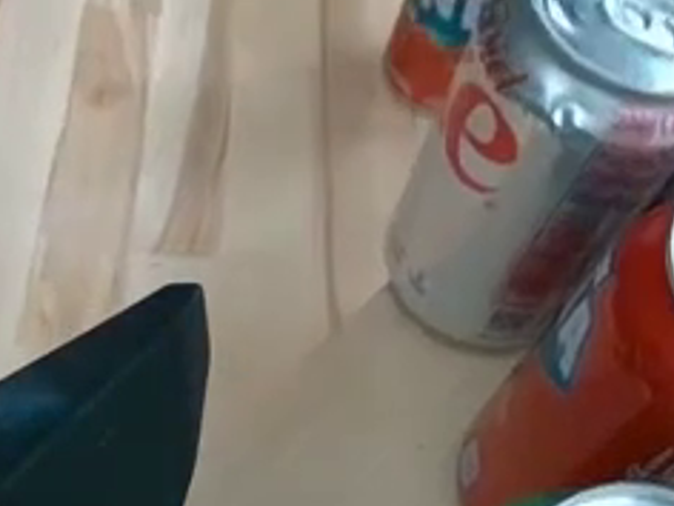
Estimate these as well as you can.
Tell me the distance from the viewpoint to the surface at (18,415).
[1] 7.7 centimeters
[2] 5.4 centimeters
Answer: [1]
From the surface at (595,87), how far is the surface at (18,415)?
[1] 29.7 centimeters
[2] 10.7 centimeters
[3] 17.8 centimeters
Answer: [3]
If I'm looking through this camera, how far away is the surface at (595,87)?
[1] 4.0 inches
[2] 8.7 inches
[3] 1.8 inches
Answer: [2]
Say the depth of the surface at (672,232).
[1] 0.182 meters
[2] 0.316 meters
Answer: [1]
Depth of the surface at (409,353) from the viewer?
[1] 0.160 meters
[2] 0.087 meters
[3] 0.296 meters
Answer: [3]
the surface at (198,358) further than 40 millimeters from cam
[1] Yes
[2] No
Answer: [1]
